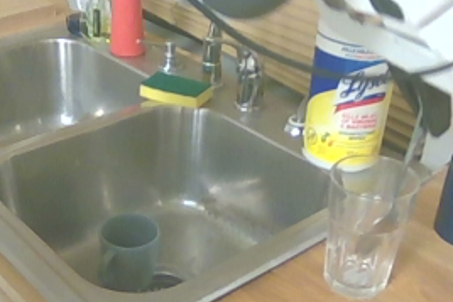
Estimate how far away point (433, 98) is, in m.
0.55
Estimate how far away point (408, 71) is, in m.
0.53
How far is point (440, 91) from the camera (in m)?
0.55
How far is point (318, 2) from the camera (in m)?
0.58
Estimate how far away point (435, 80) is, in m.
0.48
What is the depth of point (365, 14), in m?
0.48
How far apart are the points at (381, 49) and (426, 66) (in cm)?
6.1
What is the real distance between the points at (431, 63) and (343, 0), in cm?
7.6
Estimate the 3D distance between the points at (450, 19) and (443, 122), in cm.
17.0
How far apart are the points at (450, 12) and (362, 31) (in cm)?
12.2
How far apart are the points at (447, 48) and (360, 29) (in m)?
0.13
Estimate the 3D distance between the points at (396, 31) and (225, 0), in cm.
16.5
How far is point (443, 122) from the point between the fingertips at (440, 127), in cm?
1.5
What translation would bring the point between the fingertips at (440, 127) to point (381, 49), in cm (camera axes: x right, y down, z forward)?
-7.1, -5.3, -6.0
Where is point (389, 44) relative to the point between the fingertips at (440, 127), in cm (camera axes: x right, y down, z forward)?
-7.1, -5.1, -8.1
